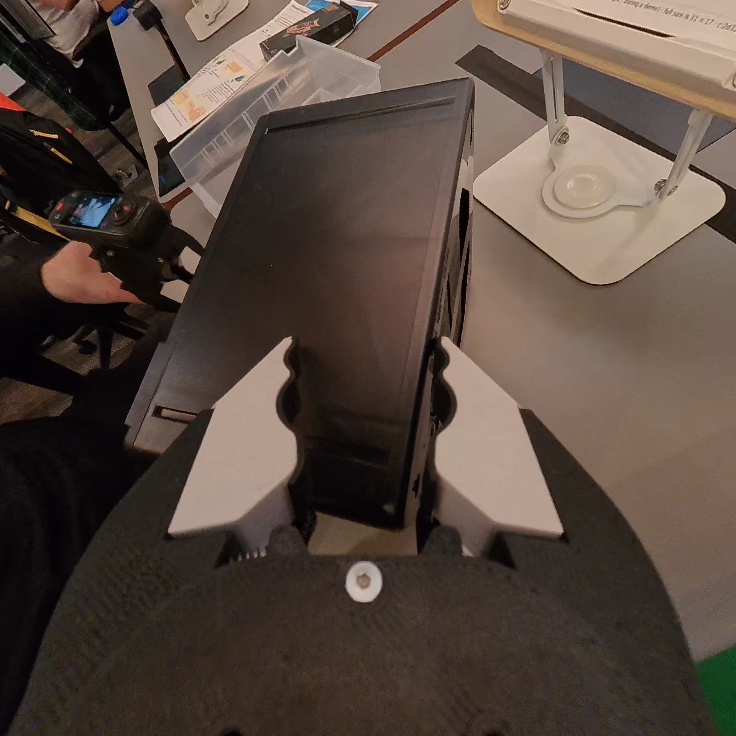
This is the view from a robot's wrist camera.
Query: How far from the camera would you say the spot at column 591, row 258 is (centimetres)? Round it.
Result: 34 centimetres.
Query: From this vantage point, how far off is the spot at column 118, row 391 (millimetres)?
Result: 476 millimetres.
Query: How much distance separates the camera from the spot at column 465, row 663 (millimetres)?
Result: 41 millimetres.
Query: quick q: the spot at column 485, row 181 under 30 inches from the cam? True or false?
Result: True.
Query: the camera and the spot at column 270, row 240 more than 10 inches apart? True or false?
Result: False.
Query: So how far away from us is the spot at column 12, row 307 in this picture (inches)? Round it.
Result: 14 inches.
